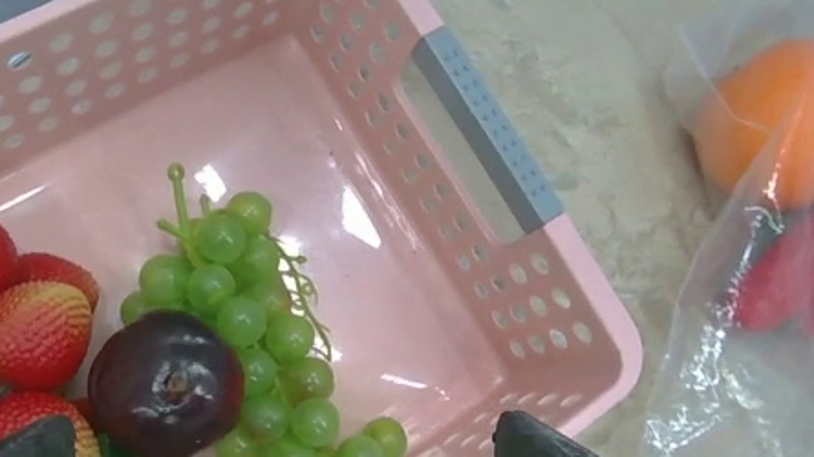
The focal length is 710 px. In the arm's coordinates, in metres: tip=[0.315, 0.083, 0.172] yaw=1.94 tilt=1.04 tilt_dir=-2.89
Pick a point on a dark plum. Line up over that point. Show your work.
Dark plum: pixel (163, 377)
Going straight down, the gripper lands at: (229, 440)
Error right in the image: about -0.026 m
Error up in the image: about 0.020 m
Image right, in the arm's axes = (cos(yaw), sin(yaw)) = (cos(1.94), sin(1.94)) = (-0.361, 0.933)
Image up, in the arm's axes = (-sin(yaw), cos(yaw)) = (-0.933, -0.361)
Move = error right * image right + error up * image up = -0.026 * (-0.361, 0.933) + 0.020 * (-0.933, -0.361) = (-0.009, -0.031) m
New position = tip + move = (0.315, 0.083) + (-0.009, -0.031) = (0.306, 0.052) m
Length of the move = sqrt((-0.009)^2 + (-0.031)^2) = 0.032 m
Lined up before the move (within 0.02 m)? 0.032 >= 0.02, so no
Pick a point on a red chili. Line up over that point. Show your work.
Red chili: pixel (802, 265)
Going straight down, the gripper lands at: (229, 440)
Error right in the image: about 0.259 m
Error up in the image: about 0.080 m
Image right, in the arm's axes = (cos(yaw), sin(yaw)) = (cos(1.94), sin(1.94)) = (-0.361, 0.933)
Image up, in the arm's axes = (-sin(yaw), cos(yaw)) = (-0.933, -0.361)
Move = error right * image right + error up * image up = 0.259 * (-0.361, 0.933) + 0.080 * (-0.933, -0.361) = (-0.168, 0.213) m
New position = tip + move = (0.315, 0.083) + (-0.168, 0.213) = (0.147, 0.296) m
Length of the move = sqrt((-0.168)^2 + 0.213^2) = 0.271 m
Lined up before the move (within 0.02 m)? 0.271 >= 0.02, so no
